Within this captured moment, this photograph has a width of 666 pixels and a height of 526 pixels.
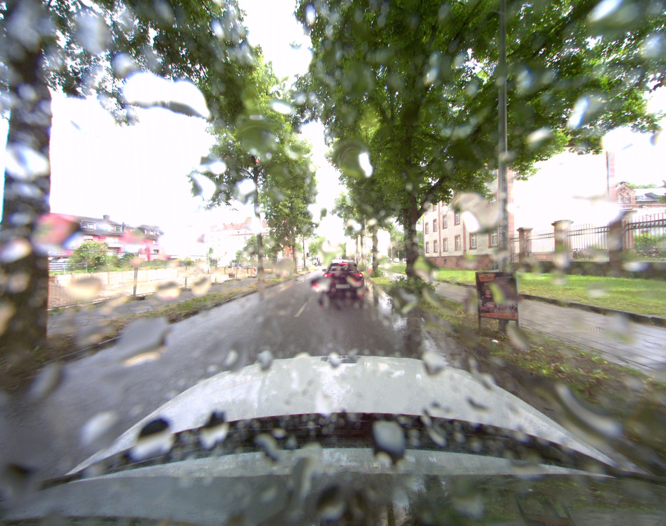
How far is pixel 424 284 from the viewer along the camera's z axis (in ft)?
31.4

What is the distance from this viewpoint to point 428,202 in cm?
1008

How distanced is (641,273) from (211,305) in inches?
806

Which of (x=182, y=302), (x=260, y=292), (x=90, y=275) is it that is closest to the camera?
(x=182, y=302)

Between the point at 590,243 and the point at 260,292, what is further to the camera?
the point at 590,243

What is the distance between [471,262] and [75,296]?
44.8m

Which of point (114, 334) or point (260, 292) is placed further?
point (260, 292)

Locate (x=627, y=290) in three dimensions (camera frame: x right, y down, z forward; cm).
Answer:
(978, 96, 842)

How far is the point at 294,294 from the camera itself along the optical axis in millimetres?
12050

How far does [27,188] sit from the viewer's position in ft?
13.8

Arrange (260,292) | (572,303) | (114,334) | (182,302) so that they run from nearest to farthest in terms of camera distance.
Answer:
(114,334)
(572,303)
(182,302)
(260,292)

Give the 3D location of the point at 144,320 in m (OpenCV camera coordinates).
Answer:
(-5.00, 1.52, 6.46)

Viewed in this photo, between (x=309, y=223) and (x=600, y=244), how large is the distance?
92.4 feet

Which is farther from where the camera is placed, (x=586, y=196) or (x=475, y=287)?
(x=586, y=196)

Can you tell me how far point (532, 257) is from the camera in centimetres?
2038

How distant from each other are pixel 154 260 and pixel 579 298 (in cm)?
7809

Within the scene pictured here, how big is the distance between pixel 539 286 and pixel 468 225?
21.6 metres

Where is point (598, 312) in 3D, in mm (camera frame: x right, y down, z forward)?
(6410, 1228, 6118)

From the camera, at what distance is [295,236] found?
2844 cm

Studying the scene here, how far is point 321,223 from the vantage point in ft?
99.8

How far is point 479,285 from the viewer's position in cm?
494

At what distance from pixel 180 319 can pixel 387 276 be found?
18269mm

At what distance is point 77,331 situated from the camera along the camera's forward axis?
5549 millimetres
